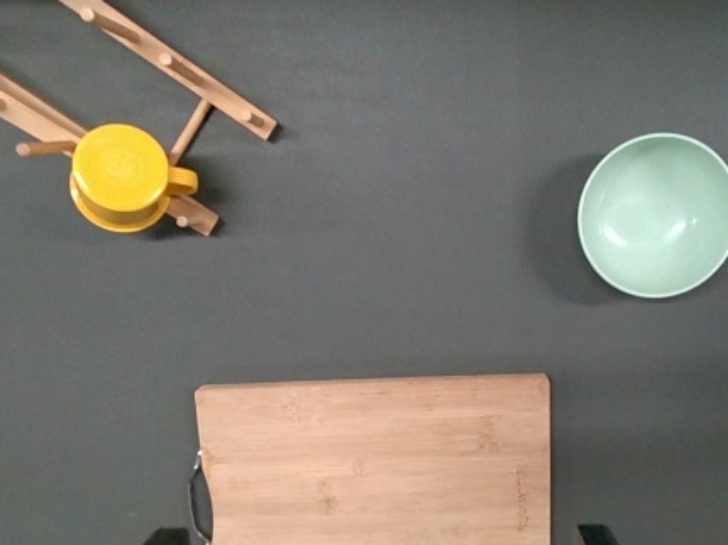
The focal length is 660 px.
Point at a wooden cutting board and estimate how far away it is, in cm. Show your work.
Position in the image: (390, 495)
Edges: (212, 502), (549, 491)
Size in the image = √((549 − 212)² + (502 − 491)²) = 337 px
Real size ≈ 32.4 cm
Distance = focal length × real size ÷ size in the image = 660 × 32.4 ÷ 337 = 63.5 cm
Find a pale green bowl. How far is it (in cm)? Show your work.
Position in the image: (661, 202)
Edges: (659, 134), (659, 297)
Size in the image = 297 − 134 = 163 px
Real size ≈ 13.6 cm
Distance = focal length × real size ÷ size in the image = 660 × 13.6 ÷ 163 = 55.1 cm
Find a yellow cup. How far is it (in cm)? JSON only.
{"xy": [122, 185], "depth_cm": 48.4}
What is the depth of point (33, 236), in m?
0.599
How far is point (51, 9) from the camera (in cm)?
56.5
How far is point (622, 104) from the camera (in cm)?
57.6
